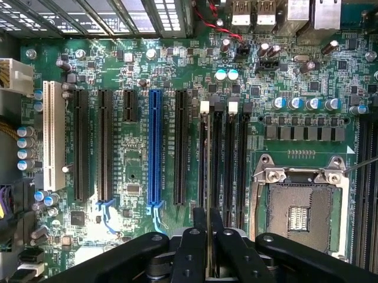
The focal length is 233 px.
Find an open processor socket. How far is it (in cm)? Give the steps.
Pixel: (301, 207)
Edges: (250, 204), (347, 208)
Size in pixels = sqrt((347 - 250)^2 + (208 - 204)^2) = 97 px
True size ≈ 7.7 cm
Depth = focal length * true size / size in pixels = 233 * 7.7 / 97 = 18.5 cm
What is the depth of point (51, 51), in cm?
18.9
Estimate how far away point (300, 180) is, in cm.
18.3
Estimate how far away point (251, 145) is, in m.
0.185
